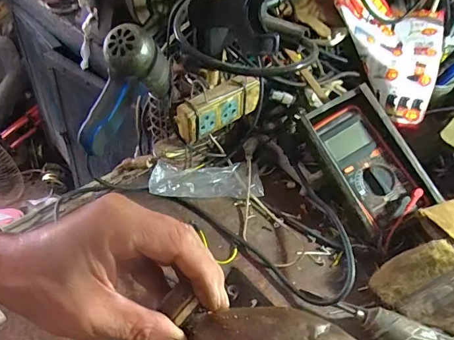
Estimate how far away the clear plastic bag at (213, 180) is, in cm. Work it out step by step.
Edges: (148, 180), (261, 183)
Actual size ≈ 18.0 cm
Size in the image = √((261 - 148)² + (183 - 180)²) = 113 px
Focal length ≈ 380 px
Distance = focal length · actual size / size in the image = 380 · 18.0 / 113 = 60.5 cm
